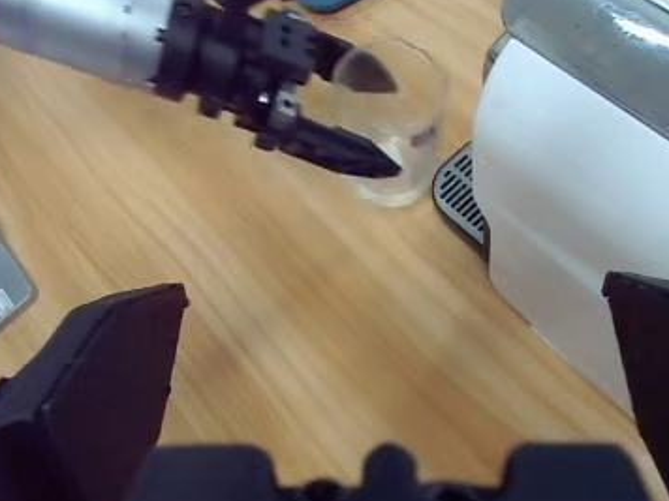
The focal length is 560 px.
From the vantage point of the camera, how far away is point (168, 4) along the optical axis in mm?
312

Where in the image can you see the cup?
[401,111]

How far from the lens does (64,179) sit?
57.6 cm

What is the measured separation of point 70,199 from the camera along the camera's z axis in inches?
22.16

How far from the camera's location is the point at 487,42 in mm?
527

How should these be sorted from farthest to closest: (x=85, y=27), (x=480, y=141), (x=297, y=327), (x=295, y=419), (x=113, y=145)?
(x=113, y=145), (x=297, y=327), (x=295, y=419), (x=85, y=27), (x=480, y=141)

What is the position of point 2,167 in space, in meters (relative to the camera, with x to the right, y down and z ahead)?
(-0.329, -0.080, 0.601)

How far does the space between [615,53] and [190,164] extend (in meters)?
0.405

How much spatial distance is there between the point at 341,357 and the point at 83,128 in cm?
36.4

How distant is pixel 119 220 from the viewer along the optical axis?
539 millimetres

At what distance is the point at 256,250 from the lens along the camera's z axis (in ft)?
1.614

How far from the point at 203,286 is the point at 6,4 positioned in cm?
24.7

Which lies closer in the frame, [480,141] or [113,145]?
[480,141]

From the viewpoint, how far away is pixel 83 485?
8.3 centimetres

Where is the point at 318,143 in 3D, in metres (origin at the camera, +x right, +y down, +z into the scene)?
(-0.009, -0.063, 0.341)

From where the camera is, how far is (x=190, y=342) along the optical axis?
0.469 m

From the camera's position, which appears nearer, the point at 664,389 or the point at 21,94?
the point at 664,389

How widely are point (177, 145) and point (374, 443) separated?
13.39 inches
